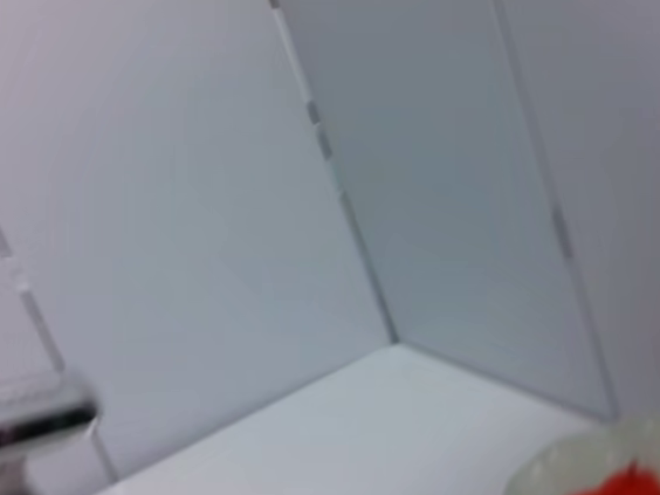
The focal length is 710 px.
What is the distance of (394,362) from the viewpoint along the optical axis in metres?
0.922

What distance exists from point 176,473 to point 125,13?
0.528m

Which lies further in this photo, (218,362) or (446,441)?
(218,362)

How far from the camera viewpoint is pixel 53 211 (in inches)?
31.70

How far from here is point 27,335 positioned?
2.662 ft

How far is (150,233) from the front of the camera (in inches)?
33.47

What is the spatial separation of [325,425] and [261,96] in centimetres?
40.6

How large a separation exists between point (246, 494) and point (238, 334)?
0.230 metres

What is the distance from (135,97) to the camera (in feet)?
2.709

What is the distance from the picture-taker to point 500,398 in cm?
73.9

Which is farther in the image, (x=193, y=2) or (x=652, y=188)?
(x=193, y=2)

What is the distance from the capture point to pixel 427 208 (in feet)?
2.524

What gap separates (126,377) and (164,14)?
0.431 metres

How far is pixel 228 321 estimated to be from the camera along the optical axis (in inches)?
35.47

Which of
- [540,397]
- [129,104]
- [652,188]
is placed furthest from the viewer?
[129,104]

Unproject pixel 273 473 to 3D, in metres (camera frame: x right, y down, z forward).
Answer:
(-0.059, 0.236, 0.749)

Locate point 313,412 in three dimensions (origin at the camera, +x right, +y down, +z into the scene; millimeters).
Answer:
(-20, 199, 860)

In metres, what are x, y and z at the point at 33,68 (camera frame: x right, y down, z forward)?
(-0.322, -0.195, 0.783)

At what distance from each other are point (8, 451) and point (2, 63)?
1.694ft

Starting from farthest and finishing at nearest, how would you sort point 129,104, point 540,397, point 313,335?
point 313,335 > point 129,104 > point 540,397

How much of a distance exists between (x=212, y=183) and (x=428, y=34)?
1.151 feet

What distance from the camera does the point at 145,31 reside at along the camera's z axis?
82.3cm

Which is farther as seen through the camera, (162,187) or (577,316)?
(162,187)
